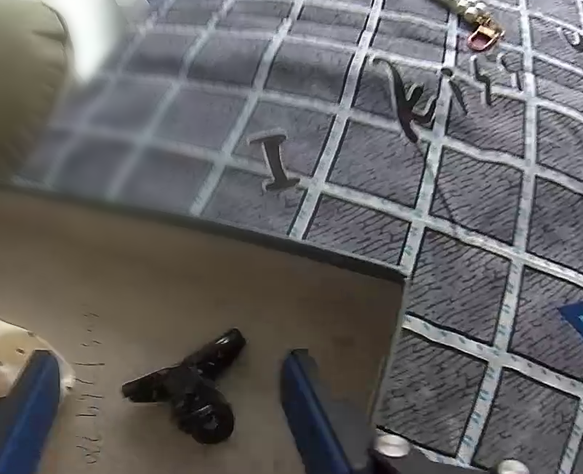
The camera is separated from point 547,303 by 14 cm.
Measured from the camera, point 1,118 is 35 cm away.
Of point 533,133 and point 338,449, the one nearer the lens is point 338,449.
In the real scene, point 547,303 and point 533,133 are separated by 8 cm, point to point.
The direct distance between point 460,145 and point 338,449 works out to 14 cm.
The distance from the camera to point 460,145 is 18 cm.
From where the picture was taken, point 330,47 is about 21 cm away.
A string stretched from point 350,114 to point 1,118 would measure 34 cm.
